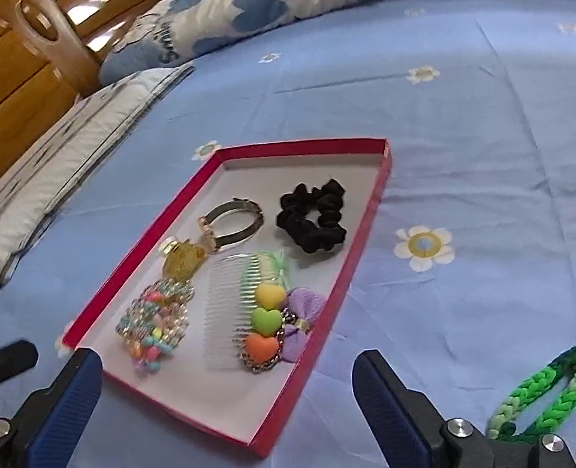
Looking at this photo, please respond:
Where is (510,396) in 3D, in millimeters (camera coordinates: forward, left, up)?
(159, -125, -83)

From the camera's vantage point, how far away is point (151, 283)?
335 millimetres

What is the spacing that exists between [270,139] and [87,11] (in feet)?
3.573

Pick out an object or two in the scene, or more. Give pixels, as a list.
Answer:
- green bracelet (545, 392)

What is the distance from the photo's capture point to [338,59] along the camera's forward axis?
571 millimetres

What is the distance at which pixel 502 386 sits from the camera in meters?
0.172

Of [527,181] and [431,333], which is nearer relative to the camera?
[431,333]

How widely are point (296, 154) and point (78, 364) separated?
33.5 cm

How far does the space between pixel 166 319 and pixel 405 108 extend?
1.133 feet

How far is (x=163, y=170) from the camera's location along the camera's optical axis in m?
0.508

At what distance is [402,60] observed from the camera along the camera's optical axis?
0.495 meters

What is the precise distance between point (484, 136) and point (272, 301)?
0.882 ft

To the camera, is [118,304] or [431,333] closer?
[431,333]

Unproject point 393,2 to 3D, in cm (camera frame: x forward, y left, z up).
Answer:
(71.4, -26.6, 53.1)

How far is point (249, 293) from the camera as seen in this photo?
26.3cm

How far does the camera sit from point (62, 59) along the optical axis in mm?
928

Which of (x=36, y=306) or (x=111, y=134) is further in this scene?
(x=111, y=134)

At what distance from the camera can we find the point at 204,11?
2.762ft
